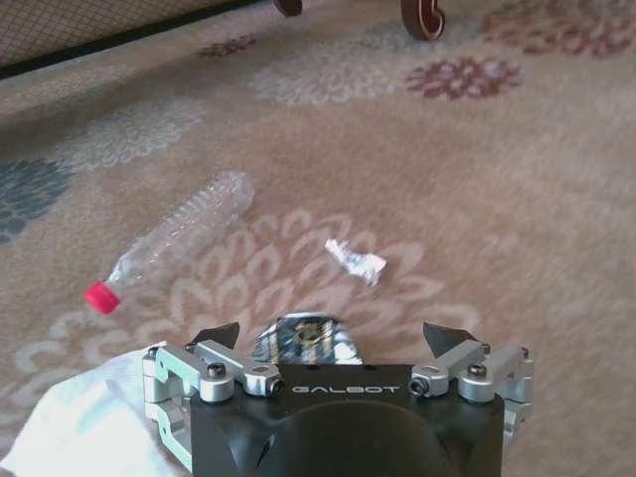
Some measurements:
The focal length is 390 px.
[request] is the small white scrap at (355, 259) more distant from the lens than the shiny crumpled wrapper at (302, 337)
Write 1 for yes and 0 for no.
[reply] 1
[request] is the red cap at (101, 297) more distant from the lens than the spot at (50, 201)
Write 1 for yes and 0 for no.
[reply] 0
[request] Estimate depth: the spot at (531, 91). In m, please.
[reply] 0.644 metres.
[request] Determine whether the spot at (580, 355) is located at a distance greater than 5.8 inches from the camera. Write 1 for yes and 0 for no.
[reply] 1
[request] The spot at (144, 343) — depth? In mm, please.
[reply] 384 millimetres.
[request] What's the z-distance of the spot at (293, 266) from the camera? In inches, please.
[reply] 16.9 inches.
